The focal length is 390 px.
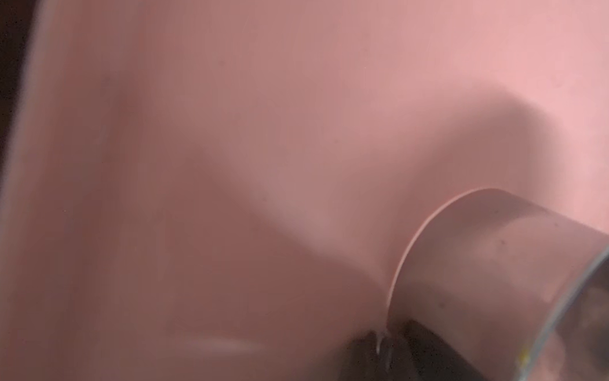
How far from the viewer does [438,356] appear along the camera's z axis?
0.272 ft

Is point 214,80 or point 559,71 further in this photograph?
point 559,71

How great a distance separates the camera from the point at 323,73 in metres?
0.069

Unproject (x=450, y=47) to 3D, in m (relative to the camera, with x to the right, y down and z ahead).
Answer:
(0.032, -0.029, 0.078)

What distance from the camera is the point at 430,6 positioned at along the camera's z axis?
0.072 metres

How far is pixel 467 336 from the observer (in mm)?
78

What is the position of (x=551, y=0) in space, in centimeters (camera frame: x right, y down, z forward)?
(6.4, -4.6, 8.6)

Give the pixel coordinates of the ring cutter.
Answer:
(485, 261)

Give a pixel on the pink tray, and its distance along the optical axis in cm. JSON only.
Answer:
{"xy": [305, 3], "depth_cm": 6.3}

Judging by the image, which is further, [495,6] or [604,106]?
[604,106]

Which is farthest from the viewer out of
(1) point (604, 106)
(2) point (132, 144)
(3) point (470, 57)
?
(1) point (604, 106)

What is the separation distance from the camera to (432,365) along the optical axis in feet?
0.276

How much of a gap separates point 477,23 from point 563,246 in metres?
0.049

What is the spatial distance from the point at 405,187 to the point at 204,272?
4.5cm

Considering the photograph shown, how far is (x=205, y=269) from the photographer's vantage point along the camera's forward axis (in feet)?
0.244

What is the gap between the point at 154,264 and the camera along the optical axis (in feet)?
0.230

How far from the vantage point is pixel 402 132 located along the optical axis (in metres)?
0.081

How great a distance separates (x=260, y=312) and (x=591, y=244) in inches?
2.72
